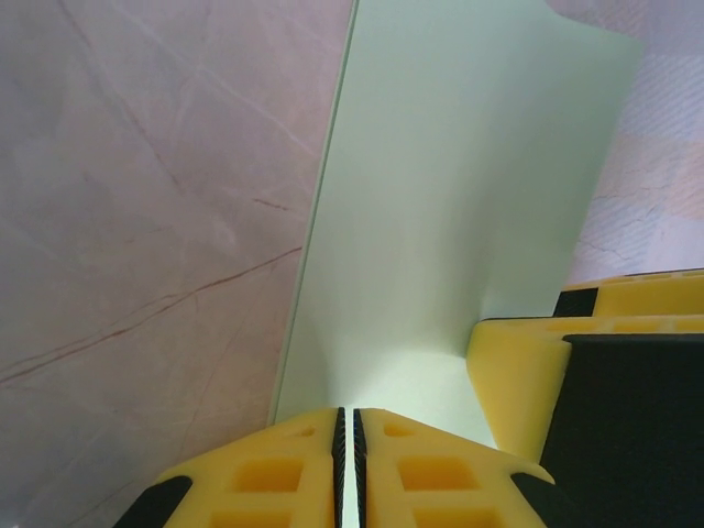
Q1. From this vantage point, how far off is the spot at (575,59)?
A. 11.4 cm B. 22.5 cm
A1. A. 11.4 cm

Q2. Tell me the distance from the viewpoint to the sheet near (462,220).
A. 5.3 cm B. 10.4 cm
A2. B. 10.4 cm

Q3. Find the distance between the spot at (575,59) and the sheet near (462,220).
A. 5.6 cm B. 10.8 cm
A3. A. 5.6 cm

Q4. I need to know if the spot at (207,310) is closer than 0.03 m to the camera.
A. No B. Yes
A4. A. No

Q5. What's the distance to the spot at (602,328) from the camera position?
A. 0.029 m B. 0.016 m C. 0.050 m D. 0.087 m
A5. D. 0.087 m

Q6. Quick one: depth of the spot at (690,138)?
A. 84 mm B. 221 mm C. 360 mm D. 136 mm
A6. B. 221 mm

